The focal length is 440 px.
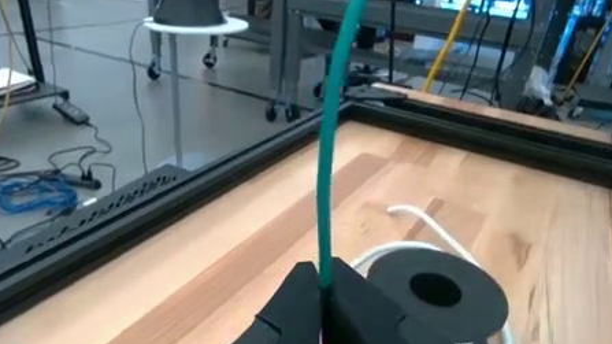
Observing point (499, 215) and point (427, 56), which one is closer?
point (499, 215)

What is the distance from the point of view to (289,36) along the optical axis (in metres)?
2.571

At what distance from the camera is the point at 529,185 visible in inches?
16.30

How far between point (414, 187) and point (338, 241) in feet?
0.379

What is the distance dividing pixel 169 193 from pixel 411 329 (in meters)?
0.271

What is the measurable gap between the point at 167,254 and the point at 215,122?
7.789 feet

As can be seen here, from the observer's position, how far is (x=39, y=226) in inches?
59.15

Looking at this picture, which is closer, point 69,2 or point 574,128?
point 574,128

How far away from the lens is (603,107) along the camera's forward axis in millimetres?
3092

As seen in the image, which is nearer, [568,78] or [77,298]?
[77,298]

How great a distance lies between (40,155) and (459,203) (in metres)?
2.143

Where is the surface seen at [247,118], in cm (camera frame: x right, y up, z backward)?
(-35.8, 31.6, -267.2)

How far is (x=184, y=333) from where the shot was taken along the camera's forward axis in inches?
8.67

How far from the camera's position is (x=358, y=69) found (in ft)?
10.434

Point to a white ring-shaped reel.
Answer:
(437, 296)

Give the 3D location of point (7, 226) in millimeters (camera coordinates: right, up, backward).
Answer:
(-1066, -193, -1495)

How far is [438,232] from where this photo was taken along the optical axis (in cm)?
32.2

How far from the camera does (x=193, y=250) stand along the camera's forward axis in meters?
0.284
